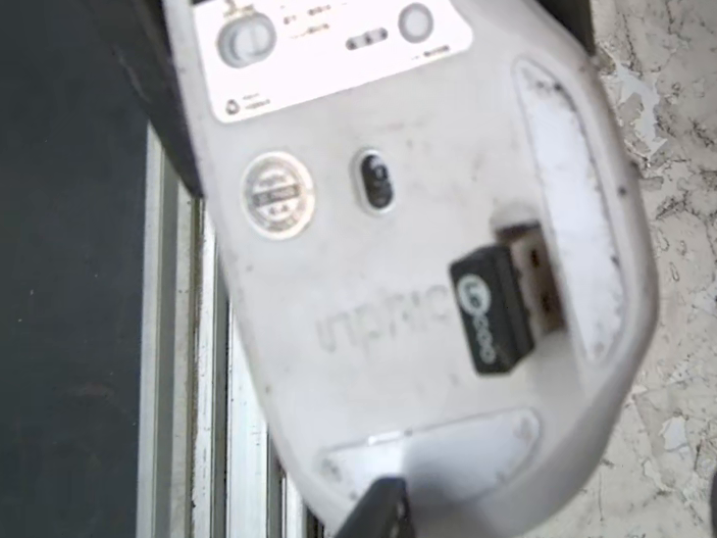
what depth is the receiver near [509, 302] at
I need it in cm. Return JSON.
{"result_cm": 8.5}
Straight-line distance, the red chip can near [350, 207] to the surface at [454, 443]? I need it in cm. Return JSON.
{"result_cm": null}
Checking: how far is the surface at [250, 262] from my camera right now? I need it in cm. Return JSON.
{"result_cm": 11.0}
